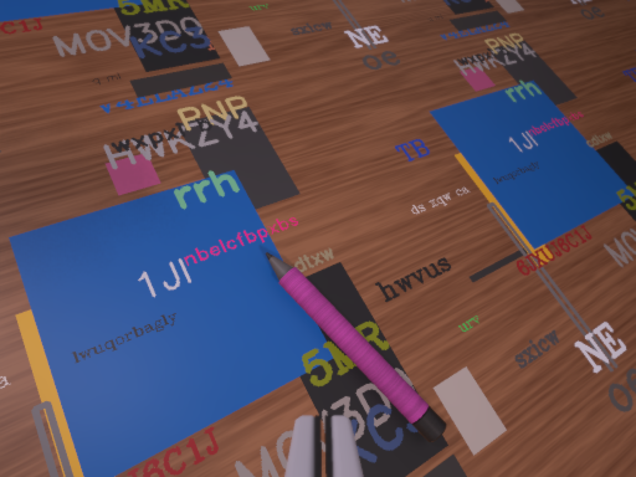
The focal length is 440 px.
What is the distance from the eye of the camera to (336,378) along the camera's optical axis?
0.253 metres

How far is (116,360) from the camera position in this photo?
231mm

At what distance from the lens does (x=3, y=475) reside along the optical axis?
0.652ft

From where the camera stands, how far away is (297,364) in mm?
252

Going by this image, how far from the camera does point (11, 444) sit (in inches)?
8.06

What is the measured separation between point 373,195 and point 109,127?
0.188 metres

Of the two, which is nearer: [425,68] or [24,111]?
[24,111]

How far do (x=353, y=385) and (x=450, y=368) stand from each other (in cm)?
6.5

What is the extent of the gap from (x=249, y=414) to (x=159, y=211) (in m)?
0.134

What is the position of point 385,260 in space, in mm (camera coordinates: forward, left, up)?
(298, -46, -15)

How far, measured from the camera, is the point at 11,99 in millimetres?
289

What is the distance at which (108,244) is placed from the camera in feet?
0.850

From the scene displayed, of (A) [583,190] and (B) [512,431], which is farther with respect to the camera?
(A) [583,190]

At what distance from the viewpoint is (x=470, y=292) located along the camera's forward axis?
30.1cm

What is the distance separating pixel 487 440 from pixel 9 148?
34.0 centimetres

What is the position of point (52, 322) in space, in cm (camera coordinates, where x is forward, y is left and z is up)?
(23.3, 14.1, -4.5)

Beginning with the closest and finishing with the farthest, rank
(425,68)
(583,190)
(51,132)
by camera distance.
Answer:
(51,132), (583,190), (425,68)
